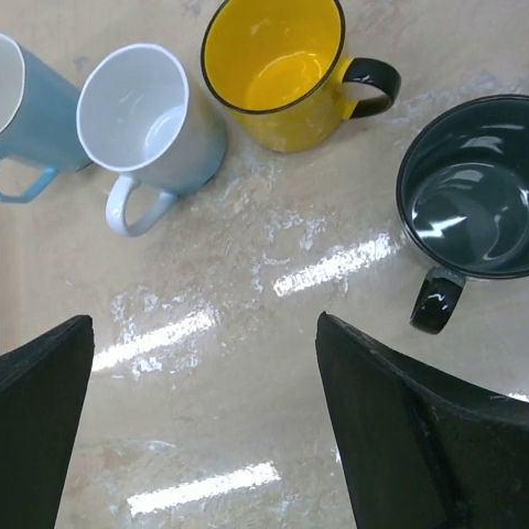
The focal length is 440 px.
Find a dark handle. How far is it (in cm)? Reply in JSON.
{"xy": [442, 289], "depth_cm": 22.1}
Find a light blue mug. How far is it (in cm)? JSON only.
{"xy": [13, 129], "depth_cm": 30.1}
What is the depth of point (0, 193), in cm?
32.2
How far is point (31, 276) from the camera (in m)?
0.421
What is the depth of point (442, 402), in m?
0.072
